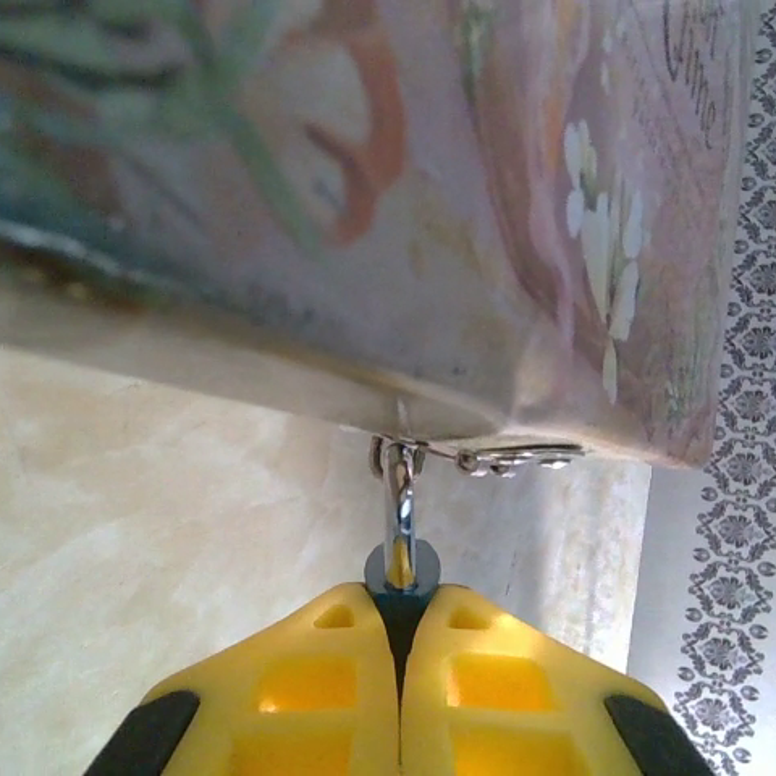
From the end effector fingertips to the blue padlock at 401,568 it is 1.0 centimetres.
